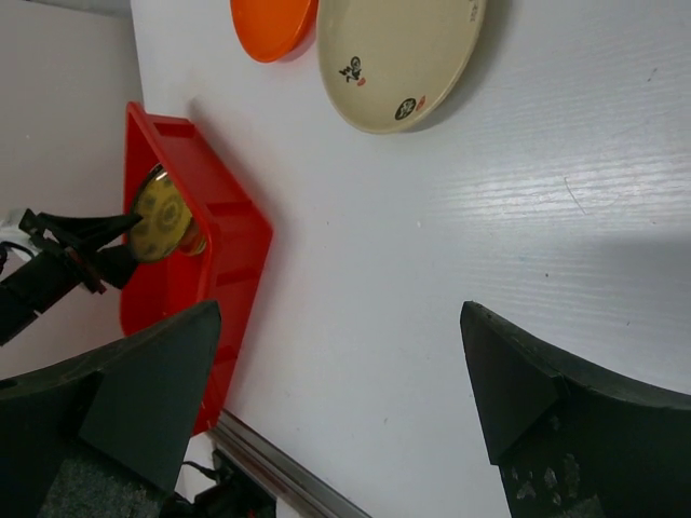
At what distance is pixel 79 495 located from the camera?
7.6 cm

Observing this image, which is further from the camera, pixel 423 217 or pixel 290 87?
pixel 290 87

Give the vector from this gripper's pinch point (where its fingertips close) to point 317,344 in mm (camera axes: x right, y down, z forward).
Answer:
(-31, 70, 275)

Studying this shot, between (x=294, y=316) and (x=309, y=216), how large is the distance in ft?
0.38

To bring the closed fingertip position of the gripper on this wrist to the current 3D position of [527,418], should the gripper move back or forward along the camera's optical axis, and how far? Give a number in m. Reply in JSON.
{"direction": "back", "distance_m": 0.058}

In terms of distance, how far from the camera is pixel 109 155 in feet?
2.49

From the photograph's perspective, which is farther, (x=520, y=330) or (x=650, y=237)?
(x=650, y=237)

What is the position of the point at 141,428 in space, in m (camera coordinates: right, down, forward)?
(-0.048, 0.039, 0.095)

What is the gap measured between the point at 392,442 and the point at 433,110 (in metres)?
0.27

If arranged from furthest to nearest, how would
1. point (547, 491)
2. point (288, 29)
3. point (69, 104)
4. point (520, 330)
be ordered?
1. point (69, 104)
2. point (288, 29)
3. point (520, 330)
4. point (547, 491)

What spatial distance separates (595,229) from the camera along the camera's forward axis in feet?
0.70

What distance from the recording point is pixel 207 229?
1.301ft

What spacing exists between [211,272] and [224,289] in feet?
0.15

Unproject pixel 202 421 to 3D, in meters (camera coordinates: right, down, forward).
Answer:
(-0.228, 0.248, 0.630)

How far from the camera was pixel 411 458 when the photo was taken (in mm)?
343

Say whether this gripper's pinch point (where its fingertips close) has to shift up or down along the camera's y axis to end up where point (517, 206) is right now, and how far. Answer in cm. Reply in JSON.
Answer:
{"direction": "up", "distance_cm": 4.7}

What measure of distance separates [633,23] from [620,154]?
0.06 m

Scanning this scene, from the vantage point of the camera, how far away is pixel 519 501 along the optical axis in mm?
96

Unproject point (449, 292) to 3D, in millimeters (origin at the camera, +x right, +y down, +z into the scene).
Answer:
(65, 25, 290)

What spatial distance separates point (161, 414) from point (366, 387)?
0.29 m

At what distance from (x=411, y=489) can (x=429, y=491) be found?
21mm

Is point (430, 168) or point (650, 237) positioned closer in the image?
point (650, 237)

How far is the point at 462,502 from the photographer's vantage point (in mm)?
308

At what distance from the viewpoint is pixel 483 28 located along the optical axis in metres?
0.24

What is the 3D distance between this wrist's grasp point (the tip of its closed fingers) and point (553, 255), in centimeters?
14.2

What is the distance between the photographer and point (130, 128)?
1.807ft

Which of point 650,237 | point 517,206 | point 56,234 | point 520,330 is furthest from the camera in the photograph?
point 56,234
